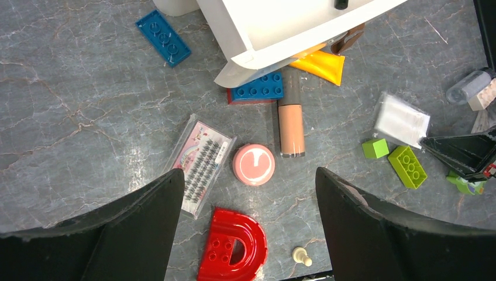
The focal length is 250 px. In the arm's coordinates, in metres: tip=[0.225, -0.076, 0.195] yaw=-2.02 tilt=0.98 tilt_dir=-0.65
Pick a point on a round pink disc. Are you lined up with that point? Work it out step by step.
Round pink disc: at (254, 163)
Spot straight below the gripper: (210, 165)
Gap right in the image ≈ 0.055 m
Gap up in the image ≈ 0.002 m
Image right, in the arm's axes = (cos(yaw), sin(yaw)) = (cos(-2.02), sin(-2.02)) = (-0.434, -0.901)
Image up, in the arm's axes = (-sin(yaw), cos(yaw)) = (0.901, -0.434)
Move = gap right × image right + gap up × image up = 0.055 × (-0.434, -0.901) + 0.002 × (0.901, -0.434) = (-0.022, -0.050) m
Target = tip + move = (0.225, -0.076) + (-0.022, -0.050) = (0.203, -0.126) m
Distance to move = √((-0.022)² + (-0.050)²) = 0.055 m
Lined up (within 0.02 m)? 0.055 ≥ 0.02, so no
